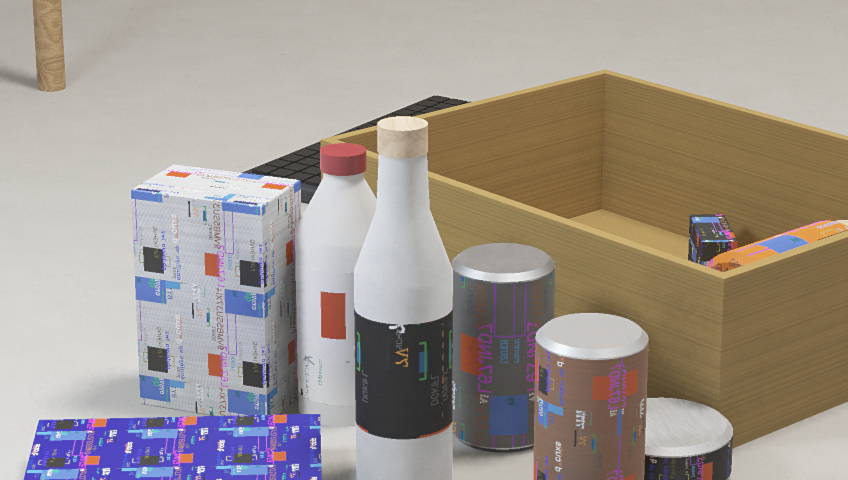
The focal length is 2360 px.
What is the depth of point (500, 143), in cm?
186.6
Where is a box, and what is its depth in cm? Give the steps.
Pixel: (216, 291)
Edges: (216, 170), (216, 415)
Size in the image = 415 − 170 = 245 px
Physical size ≈ 16.2 cm
Depth = focal length × physical size ÷ size in the image = 2360 × 16.2 ÷ 245 = 156.0 cm
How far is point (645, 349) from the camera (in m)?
1.368
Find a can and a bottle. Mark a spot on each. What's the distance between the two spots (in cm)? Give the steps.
Can: at (498, 342), depth ≈ 148.2 cm
Bottle: at (331, 283), depth ≈ 151.7 cm
Offset in the image plane ≈ 11.2 cm
Depth offset = 151.7 − 148.2 = 3.5 cm
Distance = √(offset in the image plane² + depth offset²) = √(11.2² + 3.5²) = 11.7 cm
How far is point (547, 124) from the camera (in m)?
1.896
